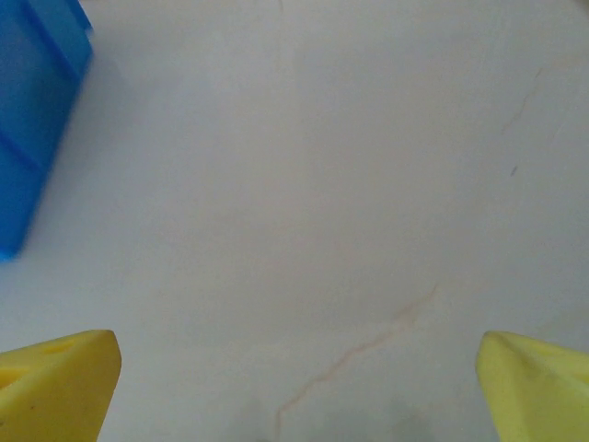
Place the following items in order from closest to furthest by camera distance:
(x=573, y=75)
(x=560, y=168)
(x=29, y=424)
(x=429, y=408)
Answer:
(x=29, y=424) → (x=429, y=408) → (x=560, y=168) → (x=573, y=75)

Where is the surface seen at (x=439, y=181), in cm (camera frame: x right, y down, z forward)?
(8.9, -2.4, 21.9)

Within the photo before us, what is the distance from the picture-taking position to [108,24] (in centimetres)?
34.3

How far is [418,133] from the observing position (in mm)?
240

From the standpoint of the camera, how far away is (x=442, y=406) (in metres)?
0.159

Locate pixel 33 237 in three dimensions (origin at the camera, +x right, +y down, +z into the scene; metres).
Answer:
(-0.164, 0.010, 0.227)

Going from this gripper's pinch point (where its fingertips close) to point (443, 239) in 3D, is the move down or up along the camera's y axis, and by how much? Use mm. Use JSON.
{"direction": "up", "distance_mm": 23}

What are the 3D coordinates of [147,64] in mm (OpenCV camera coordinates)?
(-124, -133, 306)

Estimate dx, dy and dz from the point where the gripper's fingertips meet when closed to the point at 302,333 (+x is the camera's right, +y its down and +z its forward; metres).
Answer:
(0.003, 0.023, 0.087)

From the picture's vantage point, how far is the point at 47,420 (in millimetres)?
69

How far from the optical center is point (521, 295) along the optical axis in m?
0.180

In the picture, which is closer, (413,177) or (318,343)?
(318,343)

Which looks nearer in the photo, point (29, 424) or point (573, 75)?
point (29, 424)

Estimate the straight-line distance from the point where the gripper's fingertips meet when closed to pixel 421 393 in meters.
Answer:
0.100

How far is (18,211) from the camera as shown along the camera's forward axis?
0.219 meters

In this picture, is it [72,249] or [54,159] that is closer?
[72,249]

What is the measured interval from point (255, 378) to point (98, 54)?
310 millimetres

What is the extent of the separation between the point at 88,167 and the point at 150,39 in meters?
0.147

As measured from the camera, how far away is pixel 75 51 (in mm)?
287

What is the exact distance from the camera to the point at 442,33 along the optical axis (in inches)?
11.42

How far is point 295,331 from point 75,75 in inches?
10.31

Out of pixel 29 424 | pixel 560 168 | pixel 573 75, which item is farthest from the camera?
pixel 573 75

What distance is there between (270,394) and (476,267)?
123 millimetres

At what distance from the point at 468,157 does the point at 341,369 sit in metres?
0.151

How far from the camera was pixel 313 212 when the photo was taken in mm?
216

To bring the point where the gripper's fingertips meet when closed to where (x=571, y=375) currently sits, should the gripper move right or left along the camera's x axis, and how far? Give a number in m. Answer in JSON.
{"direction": "right", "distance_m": 0.052}

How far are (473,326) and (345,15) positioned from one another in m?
0.274
